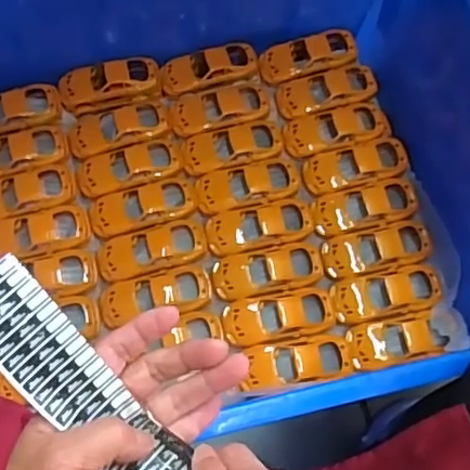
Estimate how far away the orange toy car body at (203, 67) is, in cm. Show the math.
Opposite edges: (161, 81), (256, 55)
True size ≈ 13.0 cm
Apparent size = √((256 - 161)² + (81 - 55)²) = 98 px
Focal length ≈ 630 px
Depth = focal length · true size / apparent size = 630 · 13.0 / 98 = 83.6 cm
